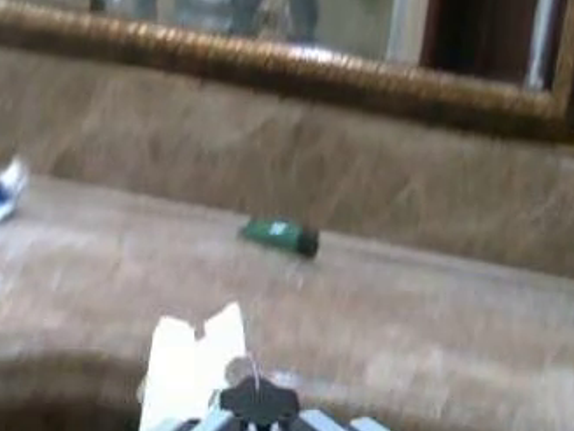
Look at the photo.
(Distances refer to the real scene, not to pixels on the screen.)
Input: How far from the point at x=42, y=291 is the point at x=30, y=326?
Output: 0.060 m
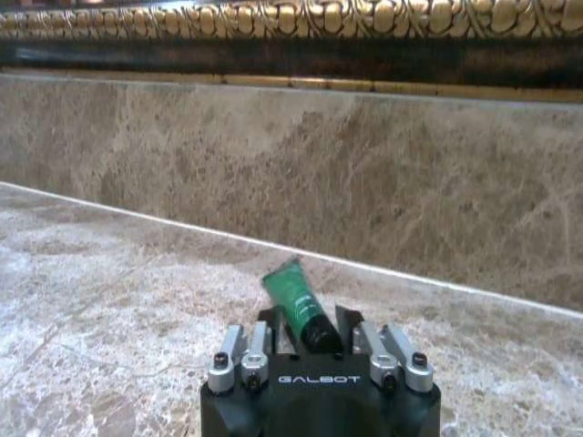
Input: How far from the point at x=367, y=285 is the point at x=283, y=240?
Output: 0.095 m
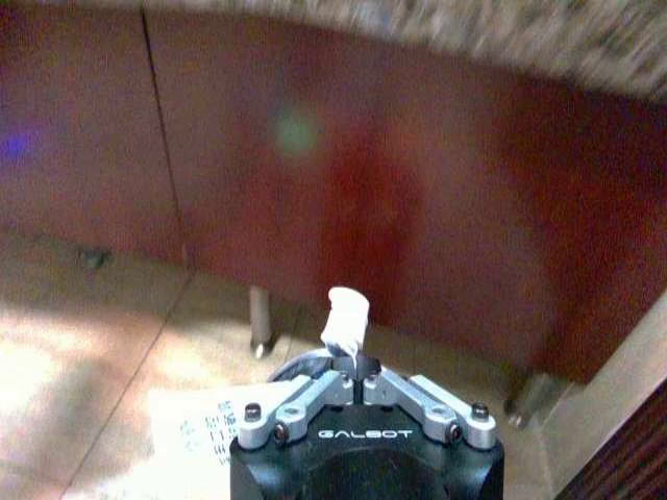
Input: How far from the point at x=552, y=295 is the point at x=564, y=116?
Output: 0.224 m
